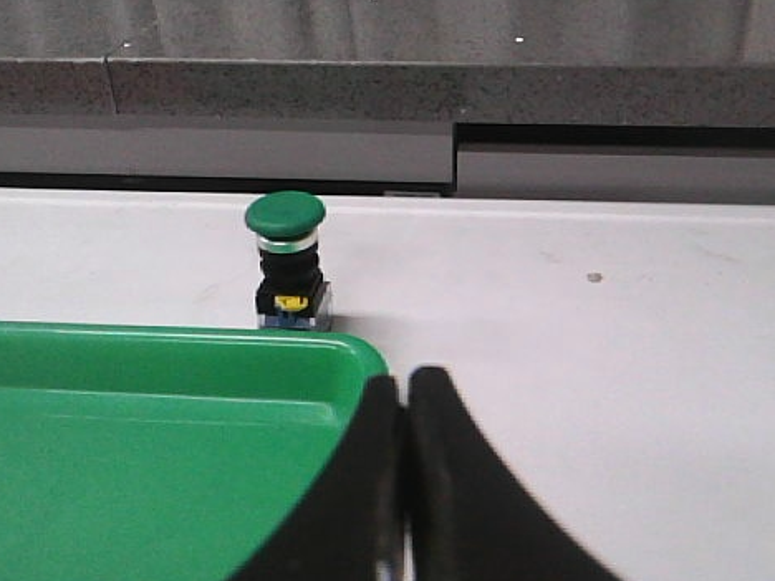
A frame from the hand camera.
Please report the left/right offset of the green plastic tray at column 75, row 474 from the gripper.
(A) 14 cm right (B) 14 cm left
(B) 14 cm left
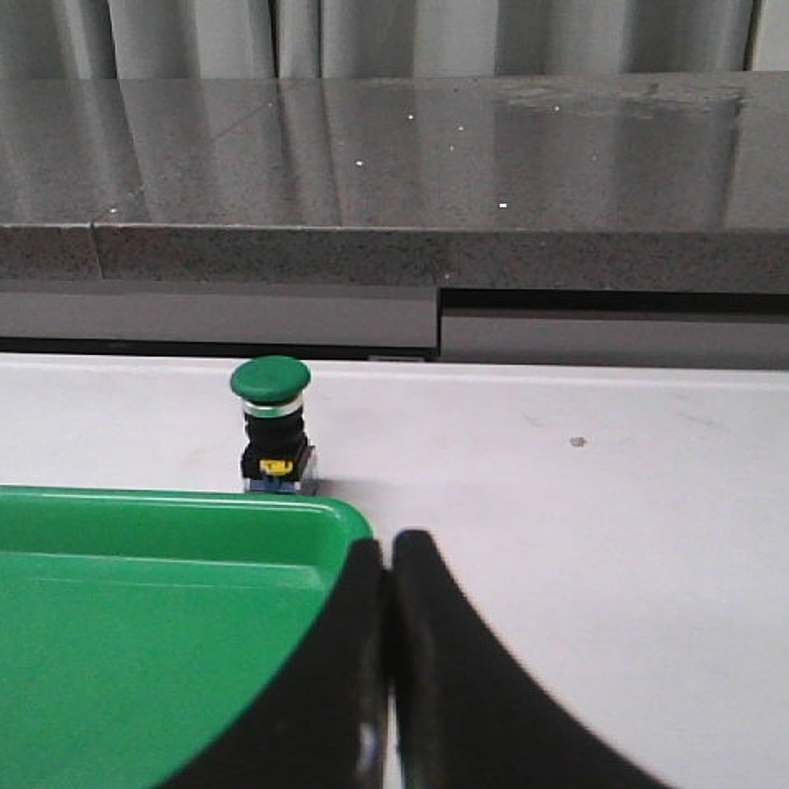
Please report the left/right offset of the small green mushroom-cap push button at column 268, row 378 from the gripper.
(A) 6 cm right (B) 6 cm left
(B) 6 cm left
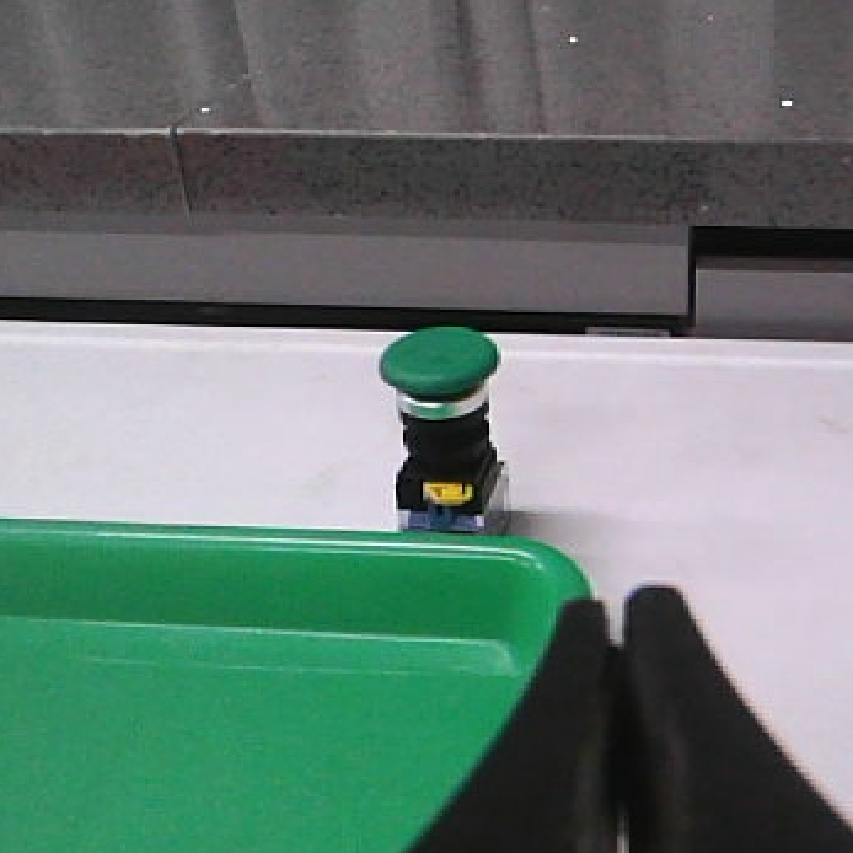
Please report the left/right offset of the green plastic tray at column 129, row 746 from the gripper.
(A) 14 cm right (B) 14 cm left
(B) 14 cm left
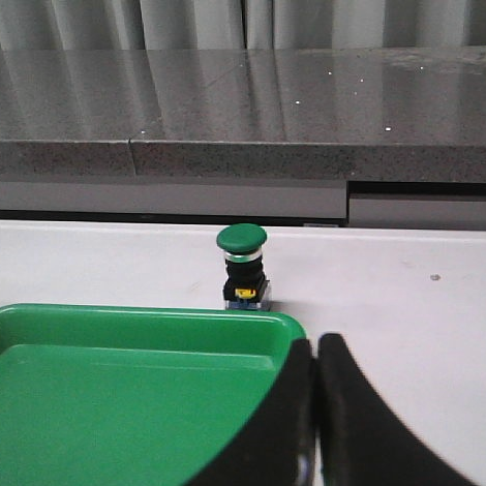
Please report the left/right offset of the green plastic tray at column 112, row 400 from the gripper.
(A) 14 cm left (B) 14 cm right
(A) 14 cm left
